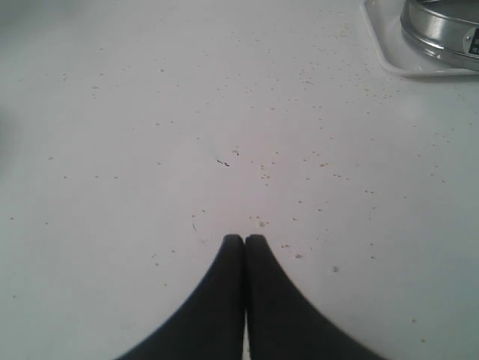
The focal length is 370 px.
[INFO] the white tray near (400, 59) L/R of the fingertips: Right.
[INFO] Tool tip up/down in camera frame to the white tray: Up.
[INFO] fingertips to the white tray along approach axis: 12.8 inches.
